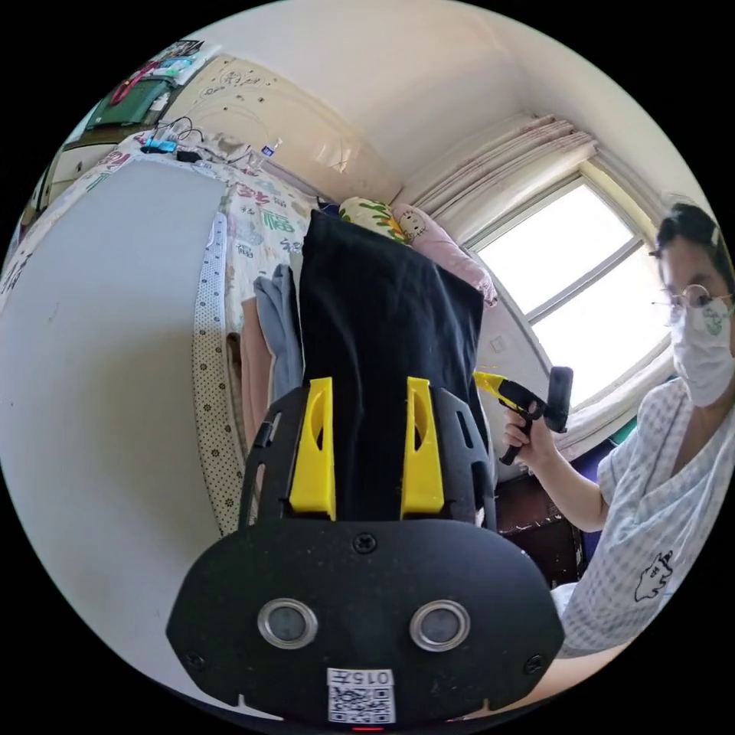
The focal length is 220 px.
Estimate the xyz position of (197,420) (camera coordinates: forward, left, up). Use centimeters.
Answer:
(21.6, 22.1, -5.9)

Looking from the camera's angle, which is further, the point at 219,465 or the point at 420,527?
the point at 219,465

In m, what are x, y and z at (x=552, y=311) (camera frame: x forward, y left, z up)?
(1.155, -1.283, 0.446)

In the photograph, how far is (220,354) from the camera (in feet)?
0.926

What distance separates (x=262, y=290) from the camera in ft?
0.900

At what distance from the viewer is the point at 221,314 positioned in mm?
314

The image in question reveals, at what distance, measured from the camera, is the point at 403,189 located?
1545 millimetres

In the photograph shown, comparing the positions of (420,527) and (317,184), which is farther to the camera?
(317,184)

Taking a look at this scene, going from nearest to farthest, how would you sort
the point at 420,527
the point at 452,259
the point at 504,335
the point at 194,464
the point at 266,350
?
the point at 420,527 < the point at 194,464 < the point at 266,350 < the point at 452,259 < the point at 504,335

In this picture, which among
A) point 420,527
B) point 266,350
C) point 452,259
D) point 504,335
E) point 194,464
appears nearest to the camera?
point 420,527

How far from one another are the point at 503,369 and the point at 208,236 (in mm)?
1536

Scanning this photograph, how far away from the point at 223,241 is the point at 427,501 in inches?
24.77

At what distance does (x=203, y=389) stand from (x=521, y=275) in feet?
6.186

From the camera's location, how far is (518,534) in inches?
23.46

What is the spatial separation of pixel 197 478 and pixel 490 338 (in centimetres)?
150.0

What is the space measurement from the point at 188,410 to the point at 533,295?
1.859 meters

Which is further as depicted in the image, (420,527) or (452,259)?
(452,259)

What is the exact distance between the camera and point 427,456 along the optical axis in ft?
0.245

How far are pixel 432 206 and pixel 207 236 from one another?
160.8cm

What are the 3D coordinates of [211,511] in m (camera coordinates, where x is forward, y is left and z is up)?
(0.174, 0.182, -0.157)

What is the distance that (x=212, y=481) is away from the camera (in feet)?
0.639

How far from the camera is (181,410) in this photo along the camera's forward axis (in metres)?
0.204

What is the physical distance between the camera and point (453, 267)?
0.928 meters
